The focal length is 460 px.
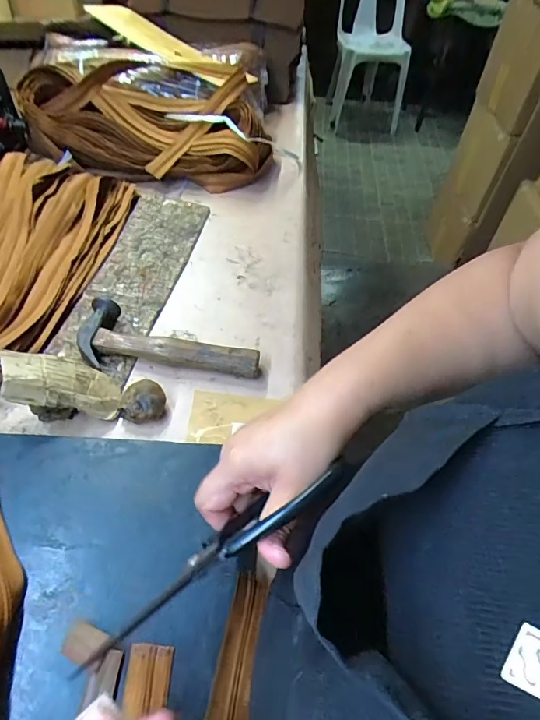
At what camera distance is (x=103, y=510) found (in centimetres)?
37.4

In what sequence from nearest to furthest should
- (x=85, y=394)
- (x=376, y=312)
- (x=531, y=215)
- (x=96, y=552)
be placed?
(x=96, y=552) < (x=85, y=394) < (x=531, y=215) < (x=376, y=312)

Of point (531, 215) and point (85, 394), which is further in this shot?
point (531, 215)

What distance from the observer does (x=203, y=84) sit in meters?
0.756

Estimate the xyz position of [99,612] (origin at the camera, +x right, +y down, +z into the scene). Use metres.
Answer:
(-0.126, 0.186, 0.323)

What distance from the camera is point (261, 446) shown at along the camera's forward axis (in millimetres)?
306

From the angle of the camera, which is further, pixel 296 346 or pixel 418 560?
pixel 296 346

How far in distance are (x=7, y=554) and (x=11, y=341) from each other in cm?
22.1

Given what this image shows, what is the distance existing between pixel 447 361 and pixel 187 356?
0.860 feet

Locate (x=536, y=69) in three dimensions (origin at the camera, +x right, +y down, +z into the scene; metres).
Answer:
(0.899, -0.979, 1.647)

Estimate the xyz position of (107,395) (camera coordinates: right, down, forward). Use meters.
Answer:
(-0.164, 0.036, 0.452)

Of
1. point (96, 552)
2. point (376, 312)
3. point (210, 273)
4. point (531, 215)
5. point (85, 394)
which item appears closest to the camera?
point (96, 552)

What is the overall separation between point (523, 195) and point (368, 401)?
1.354m

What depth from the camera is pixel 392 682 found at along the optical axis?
0.488 ft

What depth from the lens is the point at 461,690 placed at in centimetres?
15.6

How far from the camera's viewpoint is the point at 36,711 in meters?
0.282

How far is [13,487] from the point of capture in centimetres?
37.8

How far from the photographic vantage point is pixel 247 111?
0.710 m

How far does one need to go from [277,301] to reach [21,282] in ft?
1.013

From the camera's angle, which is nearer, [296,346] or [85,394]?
[85,394]

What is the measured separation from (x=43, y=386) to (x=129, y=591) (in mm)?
193

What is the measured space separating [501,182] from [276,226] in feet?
4.095

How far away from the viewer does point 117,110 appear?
73.5cm
